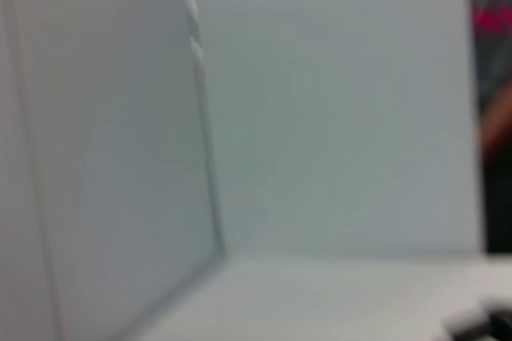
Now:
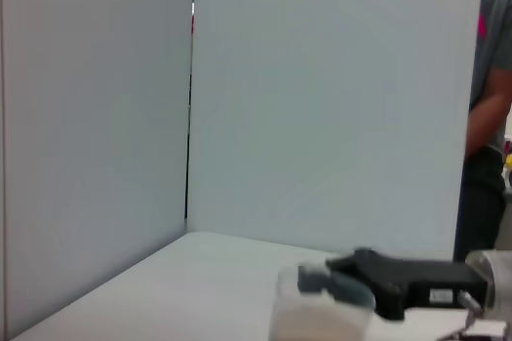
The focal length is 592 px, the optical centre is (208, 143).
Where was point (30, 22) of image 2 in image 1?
[39, 90]
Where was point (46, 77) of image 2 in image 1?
[61, 136]
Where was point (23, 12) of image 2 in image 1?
[32, 82]
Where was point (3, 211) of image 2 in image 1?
[44, 265]
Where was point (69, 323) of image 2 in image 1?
out of view
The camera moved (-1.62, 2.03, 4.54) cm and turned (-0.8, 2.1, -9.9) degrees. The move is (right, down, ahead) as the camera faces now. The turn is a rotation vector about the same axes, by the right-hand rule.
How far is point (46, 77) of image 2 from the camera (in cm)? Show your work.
In image 1: (61, 136)
Lens distortion: small
With the camera's turn undone = (61, 136) rotated by (0.8, -2.1, 9.9) degrees = (42, 100)
Disparity in y = 100 - 77 = 23 px
Pixels from centre = 100 - 143 = -43 px
Depth = (focal length · move down - pixels from centre · move ahead) / disparity = (592 · 2.03 - (-43) · 4.54) / 23 = (1201.76 - (-195.22)) / 23 = 1396.98 / 23 = 60.7 cm
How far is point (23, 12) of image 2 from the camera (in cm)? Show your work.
In image 1: (32, 82)
Lens distortion: small
With the camera's turn undone = (32, 82) rotated by (0.8, -2.1, 9.9) degrees = (22, 41)
Disparity in y = 41 - 12 = 29 px
Pixels from centre = 41 - 143 = -102 px
Depth = (focal length · move down - pixels from centre · move ahead) / disparity = (592 · 2.03 - (-102) · 4.54) / 29 = (1201.76 - (-463.08)) / 29 = 1664.84 / 29 = 57.4 cm
